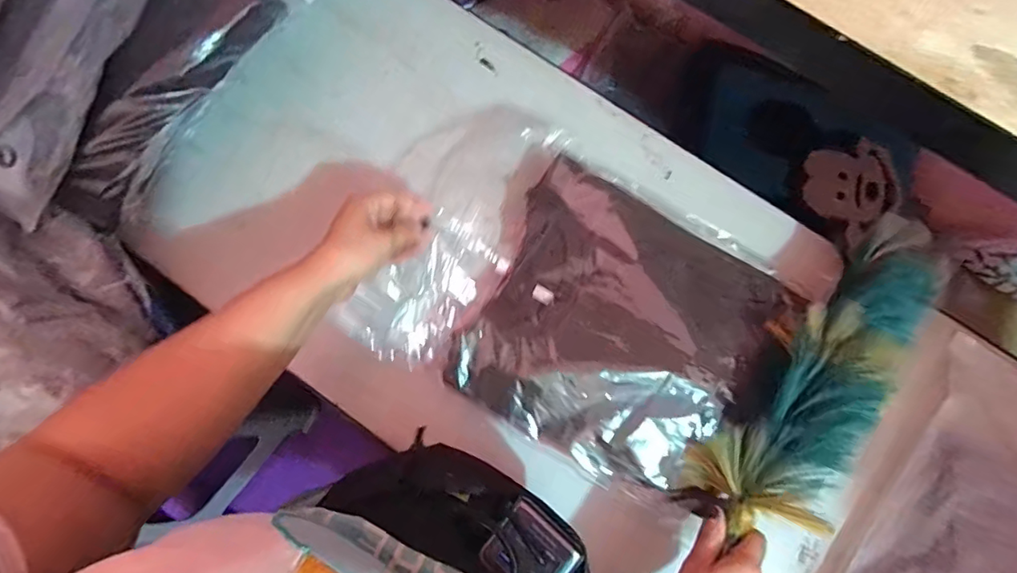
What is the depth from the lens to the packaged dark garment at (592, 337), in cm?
52.1
